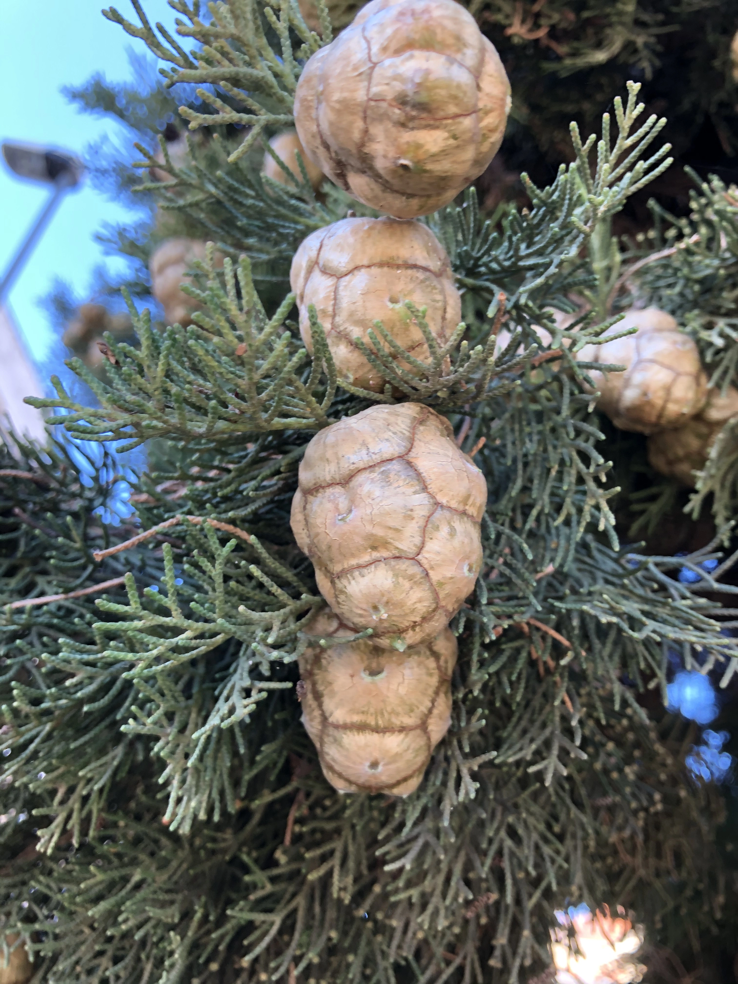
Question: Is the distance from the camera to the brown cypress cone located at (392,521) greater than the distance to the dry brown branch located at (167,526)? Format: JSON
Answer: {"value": false}

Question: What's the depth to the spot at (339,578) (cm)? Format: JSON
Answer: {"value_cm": 11.7}

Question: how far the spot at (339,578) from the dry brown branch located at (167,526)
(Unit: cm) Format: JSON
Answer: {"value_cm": 3.4}

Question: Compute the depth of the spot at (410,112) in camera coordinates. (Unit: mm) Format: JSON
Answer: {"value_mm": 109}

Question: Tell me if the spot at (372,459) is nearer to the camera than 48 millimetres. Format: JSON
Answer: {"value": false}

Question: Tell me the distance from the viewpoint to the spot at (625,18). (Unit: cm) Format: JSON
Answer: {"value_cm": 17.7}

